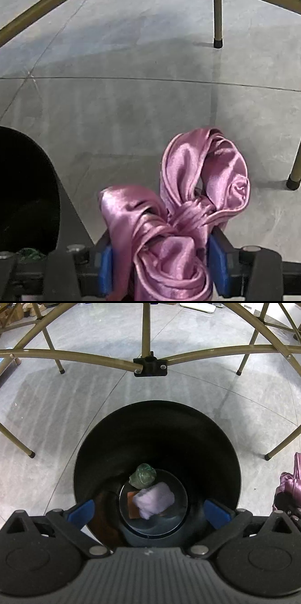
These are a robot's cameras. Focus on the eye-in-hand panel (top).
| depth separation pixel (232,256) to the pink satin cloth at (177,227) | 3.0 cm |
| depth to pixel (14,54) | 89.5 cm |
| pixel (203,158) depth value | 15.5 cm |
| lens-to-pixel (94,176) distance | 58.4 cm |
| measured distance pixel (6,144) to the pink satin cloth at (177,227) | 21.7 cm |
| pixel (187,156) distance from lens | 15.6 cm |
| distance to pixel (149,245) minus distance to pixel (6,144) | -16.6 cm |
